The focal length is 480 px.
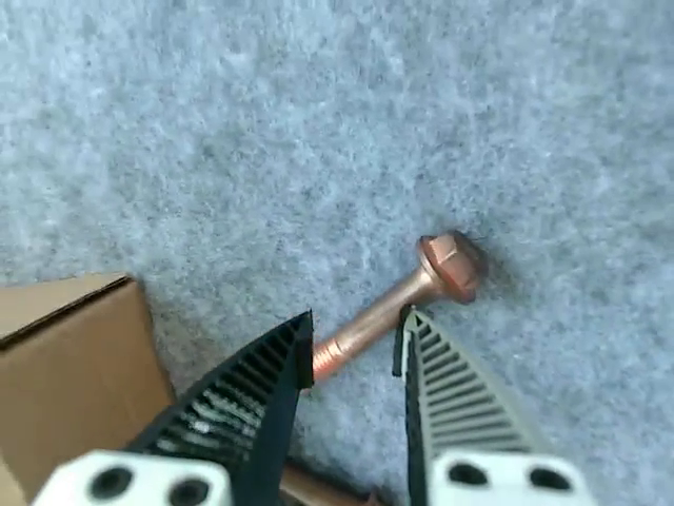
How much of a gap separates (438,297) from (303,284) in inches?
1.52

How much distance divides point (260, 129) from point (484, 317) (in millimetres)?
79

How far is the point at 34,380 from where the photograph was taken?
11.0 cm

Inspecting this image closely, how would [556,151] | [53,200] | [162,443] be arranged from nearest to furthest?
1. [162,443]
2. [556,151]
3. [53,200]

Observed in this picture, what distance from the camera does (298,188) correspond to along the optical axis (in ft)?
0.428

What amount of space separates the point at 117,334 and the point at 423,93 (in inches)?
4.27

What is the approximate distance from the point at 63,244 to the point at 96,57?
0.195 feet

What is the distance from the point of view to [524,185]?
11.8 cm

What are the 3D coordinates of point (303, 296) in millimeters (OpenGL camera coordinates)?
(-8, -15, -140)

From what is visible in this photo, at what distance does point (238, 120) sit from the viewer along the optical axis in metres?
0.128

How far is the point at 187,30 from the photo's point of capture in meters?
0.124

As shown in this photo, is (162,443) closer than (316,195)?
Yes

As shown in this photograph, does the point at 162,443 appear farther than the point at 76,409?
No

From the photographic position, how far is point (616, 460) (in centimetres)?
13.4

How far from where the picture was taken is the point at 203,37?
12.4cm

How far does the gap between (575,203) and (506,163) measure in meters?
0.019

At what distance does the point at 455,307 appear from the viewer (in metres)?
0.131

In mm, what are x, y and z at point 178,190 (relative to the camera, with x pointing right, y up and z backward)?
(-44, 16, -138)

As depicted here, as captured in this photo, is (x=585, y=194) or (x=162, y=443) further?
(x=585, y=194)

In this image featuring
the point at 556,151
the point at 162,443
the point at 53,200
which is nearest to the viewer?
the point at 162,443

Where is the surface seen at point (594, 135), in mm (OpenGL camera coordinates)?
(62, 26, -112)

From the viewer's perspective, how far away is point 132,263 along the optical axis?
0.150 metres
